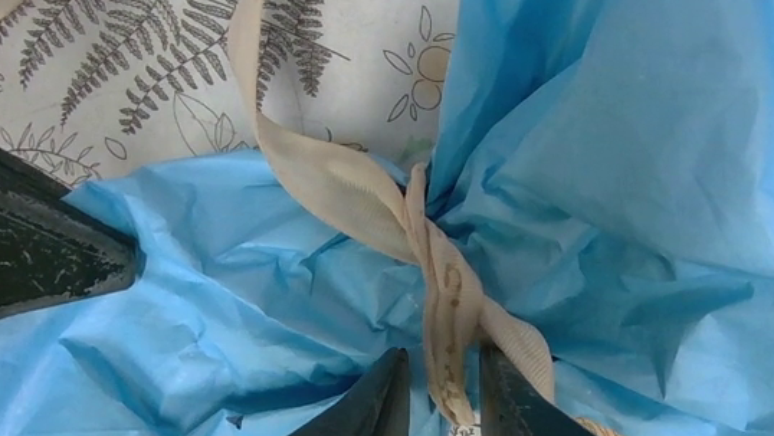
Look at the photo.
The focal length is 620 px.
Hit the crinkled blue paper at (738, 193) from its right side, as seen in the image: would it move toward the picture's middle? Answer: Yes
Counting pixel columns from the left edge, does the crinkled blue paper at (738, 193) come after the middle column? Answer: Yes
